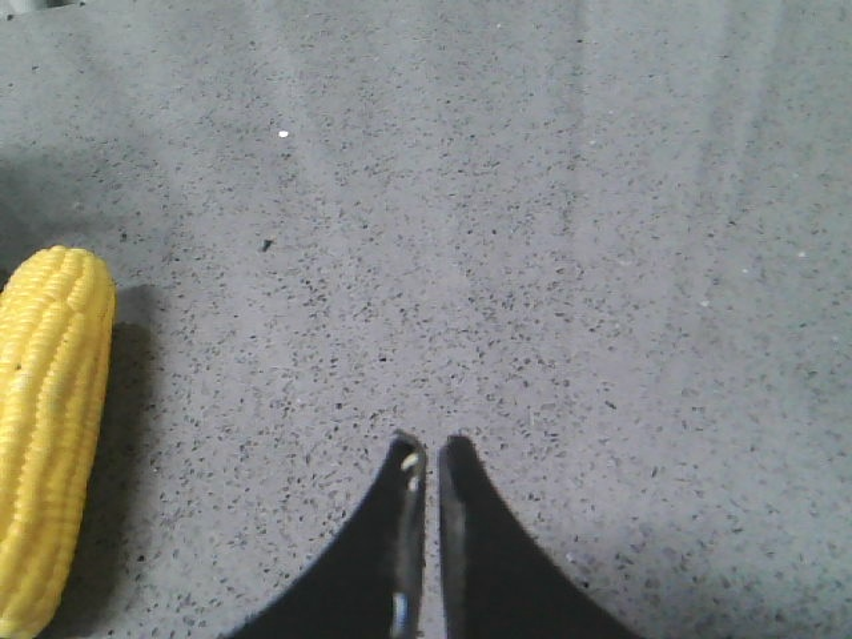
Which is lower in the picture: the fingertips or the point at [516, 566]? the point at [516, 566]
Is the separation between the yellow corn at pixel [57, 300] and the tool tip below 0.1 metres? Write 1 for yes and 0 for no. 0
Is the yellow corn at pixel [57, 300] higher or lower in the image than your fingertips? higher
